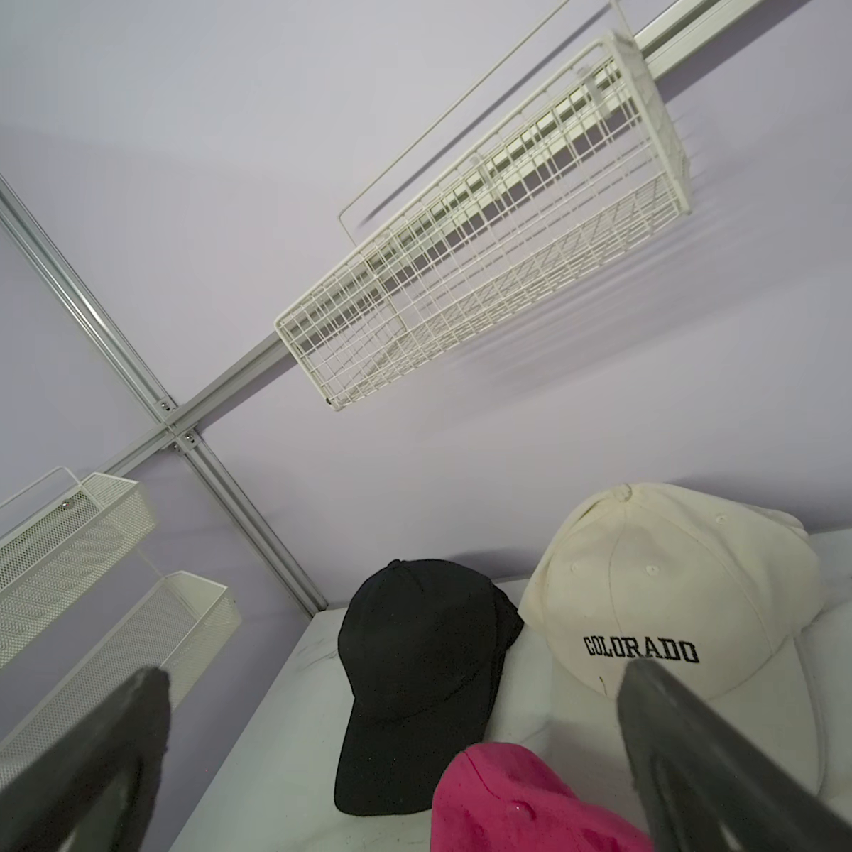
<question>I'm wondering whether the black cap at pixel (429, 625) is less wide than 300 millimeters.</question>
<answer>yep</answer>
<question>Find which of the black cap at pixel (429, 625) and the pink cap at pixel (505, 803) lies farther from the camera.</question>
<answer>the black cap</answer>
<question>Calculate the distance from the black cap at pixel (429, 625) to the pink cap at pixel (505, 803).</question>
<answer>approximately 180 millimeters</answer>
